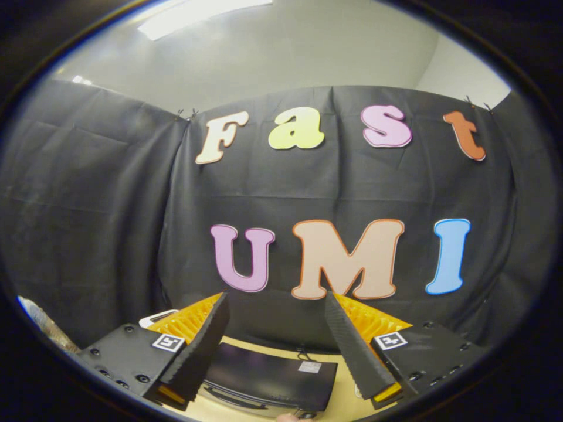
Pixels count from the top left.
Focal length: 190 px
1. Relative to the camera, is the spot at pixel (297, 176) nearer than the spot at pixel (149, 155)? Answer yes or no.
Yes
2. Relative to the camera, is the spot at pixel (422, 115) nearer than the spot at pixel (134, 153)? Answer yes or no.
Yes
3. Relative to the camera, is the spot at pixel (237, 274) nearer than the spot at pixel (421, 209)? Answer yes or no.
No
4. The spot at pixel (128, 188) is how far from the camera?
Roughly 68.4 centimetres
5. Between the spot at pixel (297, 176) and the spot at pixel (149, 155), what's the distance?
Roughly 77.4 centimetres
